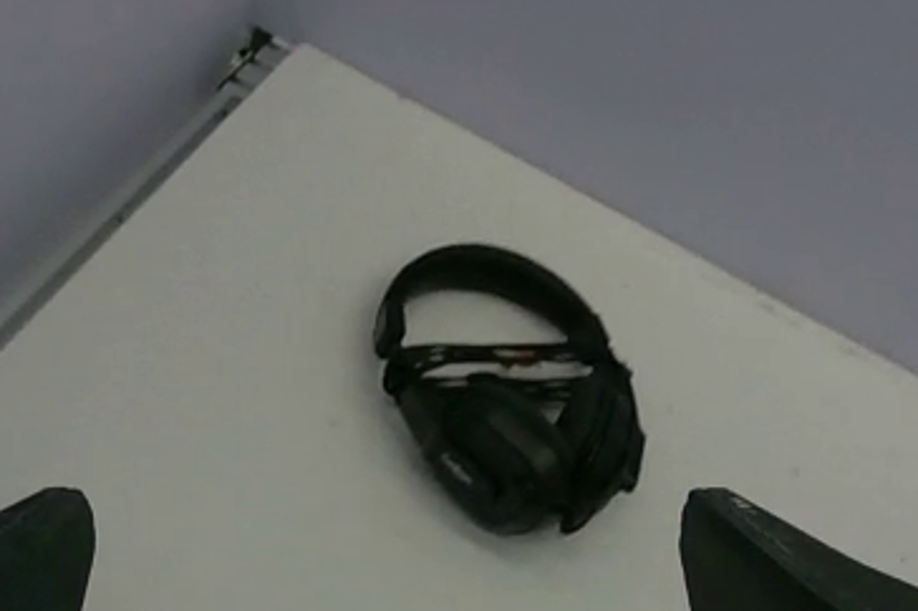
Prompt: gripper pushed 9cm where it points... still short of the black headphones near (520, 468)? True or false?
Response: true

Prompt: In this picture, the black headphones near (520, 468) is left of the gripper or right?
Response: right

